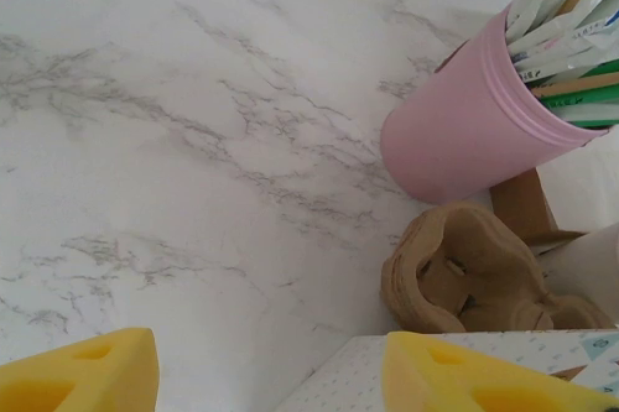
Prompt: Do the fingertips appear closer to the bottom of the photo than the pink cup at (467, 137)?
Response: Yes.

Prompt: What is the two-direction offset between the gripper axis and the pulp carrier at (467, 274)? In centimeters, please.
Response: The gripper should go 15.5 cm to the right and 16.3 cm down.

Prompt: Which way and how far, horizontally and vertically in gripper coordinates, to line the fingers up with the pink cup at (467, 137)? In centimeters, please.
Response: To line the gripper up with the pink cup at (467, 137) in its own frame, it should move 14.0 cm to the right and 5.5 cm down.

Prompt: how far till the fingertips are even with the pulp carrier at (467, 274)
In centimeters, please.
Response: That'd be 24.4 cm.

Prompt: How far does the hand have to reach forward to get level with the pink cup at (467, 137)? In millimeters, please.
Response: About 263 mm along the axis.

